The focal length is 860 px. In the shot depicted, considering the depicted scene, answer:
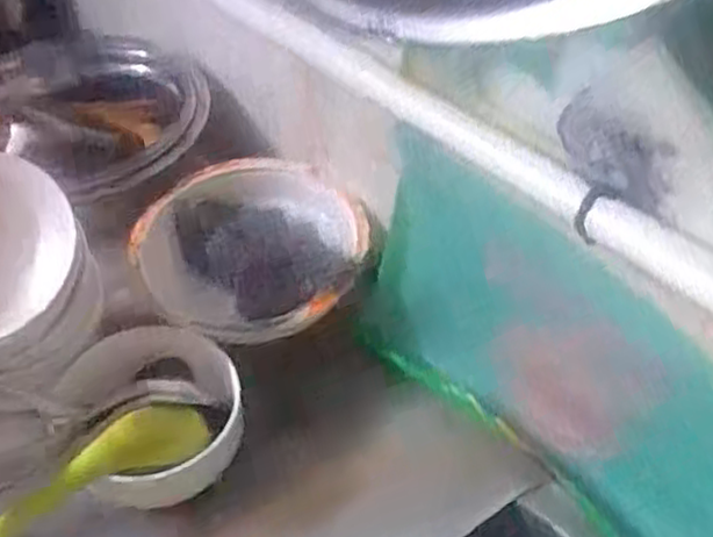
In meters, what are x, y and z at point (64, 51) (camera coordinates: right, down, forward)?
(-0.219, -0.162, 0.646)

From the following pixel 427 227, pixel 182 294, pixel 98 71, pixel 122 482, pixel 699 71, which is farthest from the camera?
pixel 98 71

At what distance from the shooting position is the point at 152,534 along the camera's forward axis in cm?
48.1

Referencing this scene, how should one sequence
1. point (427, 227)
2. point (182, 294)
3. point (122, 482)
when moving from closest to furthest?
point (122, 482) → point (427, 227) → point (182, 294)

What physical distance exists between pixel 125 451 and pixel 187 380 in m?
0.056

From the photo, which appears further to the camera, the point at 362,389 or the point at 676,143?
the point at 362,389

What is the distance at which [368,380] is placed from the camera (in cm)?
53.3

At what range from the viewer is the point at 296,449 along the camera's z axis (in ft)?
1.674

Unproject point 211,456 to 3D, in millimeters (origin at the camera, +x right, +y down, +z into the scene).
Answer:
(-76, 99, 447)

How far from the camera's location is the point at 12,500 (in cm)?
43.1

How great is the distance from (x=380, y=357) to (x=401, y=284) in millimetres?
48

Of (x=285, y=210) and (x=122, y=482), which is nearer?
(x=122, y=482)

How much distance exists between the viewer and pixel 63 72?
2.124 ft

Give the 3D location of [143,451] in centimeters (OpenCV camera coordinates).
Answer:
(-11.2, 9.6, 44.4)

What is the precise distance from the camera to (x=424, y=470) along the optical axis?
0.499 meters

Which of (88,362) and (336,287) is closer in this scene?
(88,362)

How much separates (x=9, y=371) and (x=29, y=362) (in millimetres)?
11

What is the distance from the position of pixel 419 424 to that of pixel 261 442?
0.316 feet

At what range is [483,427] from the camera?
509 mm

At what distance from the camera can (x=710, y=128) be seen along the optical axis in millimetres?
335

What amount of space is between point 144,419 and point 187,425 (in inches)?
0.91

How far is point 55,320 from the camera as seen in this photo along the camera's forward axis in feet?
1.476

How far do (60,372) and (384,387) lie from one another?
0.632 ft
